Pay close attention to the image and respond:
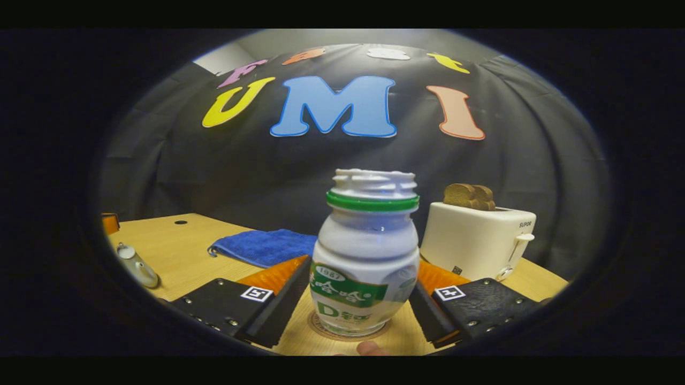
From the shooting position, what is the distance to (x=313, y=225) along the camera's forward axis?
41.9 centimetres

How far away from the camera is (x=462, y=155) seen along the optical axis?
0.334 m

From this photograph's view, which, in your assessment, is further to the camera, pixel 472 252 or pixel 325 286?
pixel 472 252

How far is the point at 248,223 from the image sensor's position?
0.454 metres

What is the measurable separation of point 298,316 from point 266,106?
59.2cm

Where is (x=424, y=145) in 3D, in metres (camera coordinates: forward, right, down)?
(0.347, 0.208, -0.173)

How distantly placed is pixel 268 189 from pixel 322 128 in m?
0.240

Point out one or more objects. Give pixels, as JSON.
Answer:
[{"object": "water bottle", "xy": [366, 257]}, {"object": "coaster", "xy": [319, 328]}, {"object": "toaster", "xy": [477, 240]}, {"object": "teapot", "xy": [137, 265]}]

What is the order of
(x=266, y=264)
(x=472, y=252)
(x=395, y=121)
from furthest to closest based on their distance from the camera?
1. (x=395, y=121)
2. (x=266, y=264)
3. (x=472, y=252)

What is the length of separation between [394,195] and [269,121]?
18.88 inches

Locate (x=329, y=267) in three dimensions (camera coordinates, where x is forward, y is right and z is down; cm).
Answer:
(8.0, -0.7, 3.8)

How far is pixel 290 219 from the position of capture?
1.400 ft

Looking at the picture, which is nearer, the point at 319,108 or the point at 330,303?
the point at 330,303

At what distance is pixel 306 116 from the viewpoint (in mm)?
367

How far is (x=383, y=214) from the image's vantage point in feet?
0.244

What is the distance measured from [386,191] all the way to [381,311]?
3.52 inches

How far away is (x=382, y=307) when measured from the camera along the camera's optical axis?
8.1 cm

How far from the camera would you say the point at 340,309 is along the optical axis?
0.082 meters
